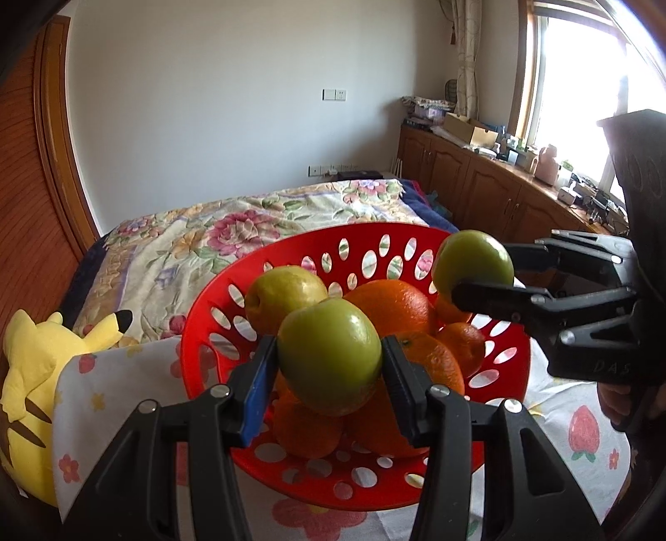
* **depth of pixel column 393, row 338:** 11.2 cm
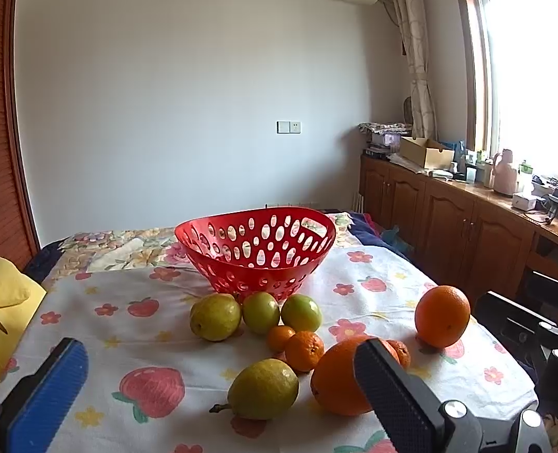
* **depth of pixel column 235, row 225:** 58.6 cm
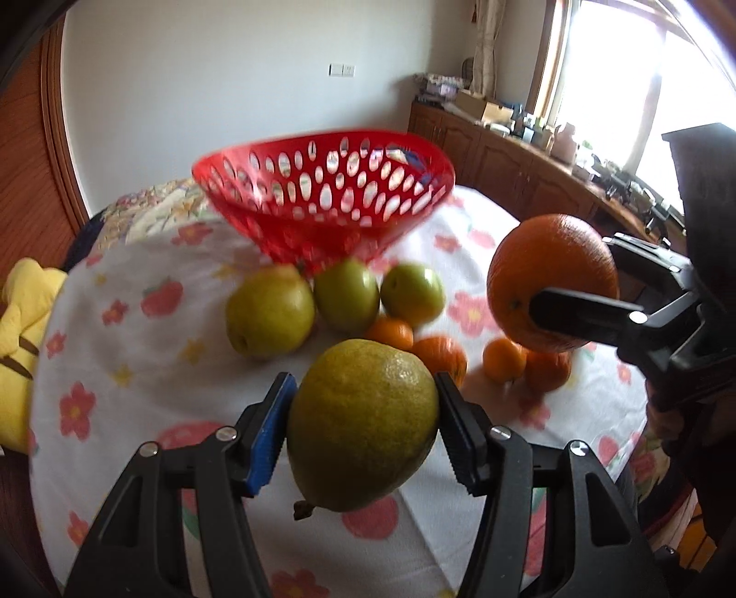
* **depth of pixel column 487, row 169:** 138.7 cm
